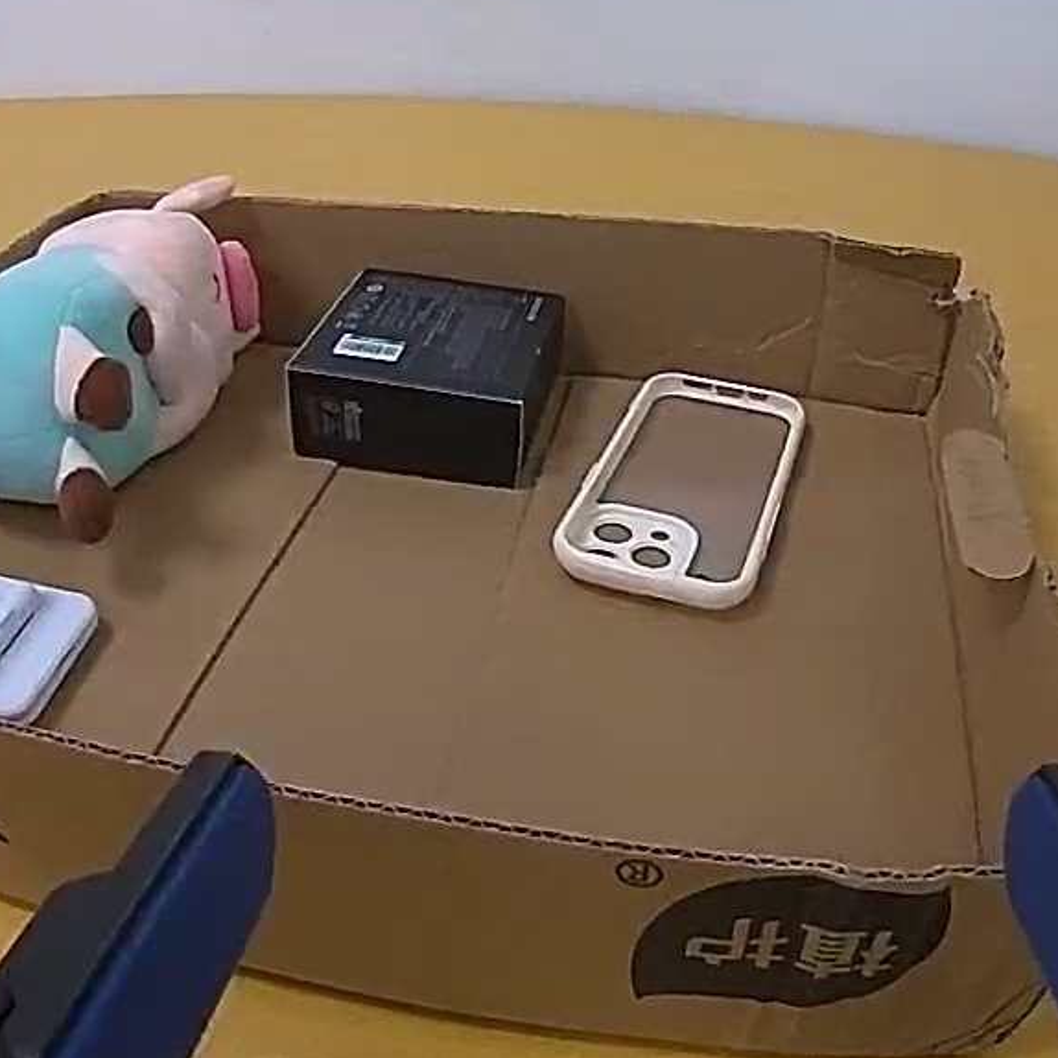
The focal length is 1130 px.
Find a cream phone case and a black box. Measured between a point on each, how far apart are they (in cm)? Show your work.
Cream phone case: at (681, 491), depth ≈ 47.0 cm
Black box: at (437, 371), depth ≈ 45.8 cm
Offset across the image ≈ 11.1 cm
Depth offset = 47.0 − 45.8 = 1.2 cm
Distance = √(offset across the image² + depth offset²) = √(11.1² + 1.2²) = 11.2 cm
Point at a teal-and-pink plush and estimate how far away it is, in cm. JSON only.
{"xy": [78, 343], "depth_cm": 37.7}
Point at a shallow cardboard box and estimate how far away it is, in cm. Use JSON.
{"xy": [446, 896], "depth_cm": 23.7}
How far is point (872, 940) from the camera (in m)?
0.229
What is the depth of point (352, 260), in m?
0.535
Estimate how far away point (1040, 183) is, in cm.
89.6
